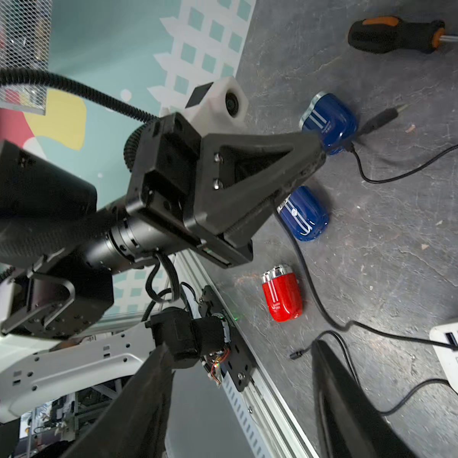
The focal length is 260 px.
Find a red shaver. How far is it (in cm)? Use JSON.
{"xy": [282, 295], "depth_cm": 35.3}
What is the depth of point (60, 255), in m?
0.188
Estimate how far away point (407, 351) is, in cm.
25.3
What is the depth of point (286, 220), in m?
0.355
